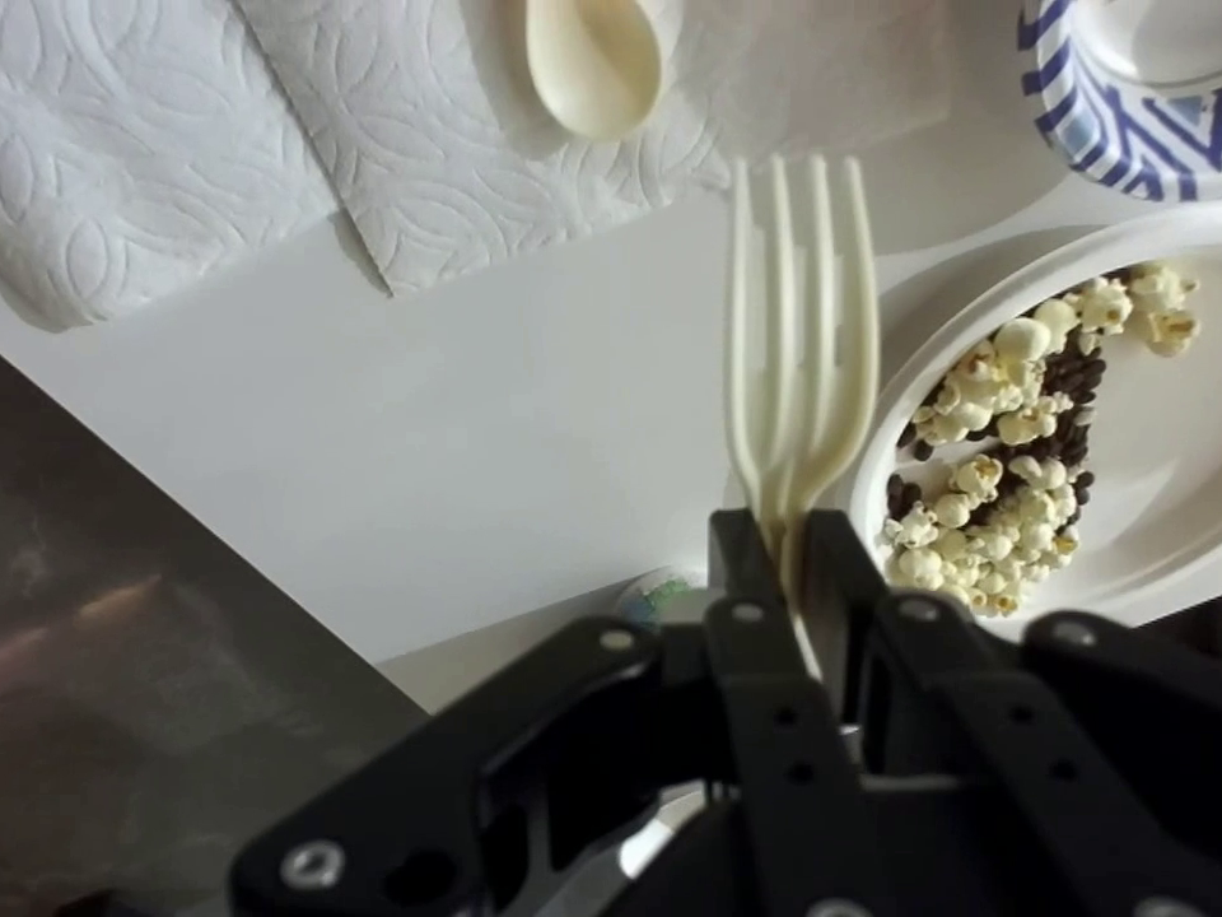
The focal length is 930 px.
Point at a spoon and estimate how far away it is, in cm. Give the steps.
Position in the image: (589, 36)
Edge pixels: (530, 70), (661, 70)
Span in the image = 661 - 530 = 131 px
True span ~ 3.7 cm
Depth = focal length * true span / span in the image = 930 * 3.7 / 131 = 26.3 cm
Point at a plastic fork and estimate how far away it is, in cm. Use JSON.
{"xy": [798, 409], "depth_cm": 16.6}
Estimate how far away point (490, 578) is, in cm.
40.7
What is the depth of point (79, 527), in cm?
130.1
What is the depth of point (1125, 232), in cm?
30.5
